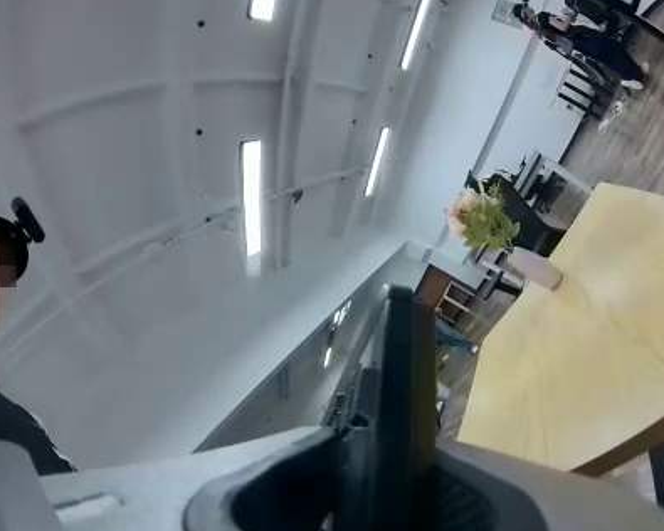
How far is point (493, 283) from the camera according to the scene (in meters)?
1.541

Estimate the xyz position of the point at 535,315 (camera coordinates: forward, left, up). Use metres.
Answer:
(0.478, -0.479, -0.104)

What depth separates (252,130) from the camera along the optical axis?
314.8 cm

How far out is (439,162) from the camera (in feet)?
16.300

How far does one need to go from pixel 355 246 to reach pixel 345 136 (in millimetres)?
2290

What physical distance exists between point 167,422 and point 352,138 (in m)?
5.351

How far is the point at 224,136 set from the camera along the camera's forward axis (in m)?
2.892

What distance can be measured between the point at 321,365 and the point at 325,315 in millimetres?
2708

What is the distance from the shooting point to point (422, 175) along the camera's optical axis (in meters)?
5.296

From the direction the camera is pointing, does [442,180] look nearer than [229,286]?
No

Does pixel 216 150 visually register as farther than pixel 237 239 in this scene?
No

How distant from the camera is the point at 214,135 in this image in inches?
109.63

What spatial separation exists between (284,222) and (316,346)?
11.393ft

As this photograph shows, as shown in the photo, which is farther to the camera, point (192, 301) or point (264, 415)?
point (264, 415)

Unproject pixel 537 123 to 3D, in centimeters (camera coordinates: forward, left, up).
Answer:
(355.6, -358.7, 278.6)

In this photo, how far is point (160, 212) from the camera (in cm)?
272.9

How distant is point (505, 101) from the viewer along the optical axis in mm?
3739
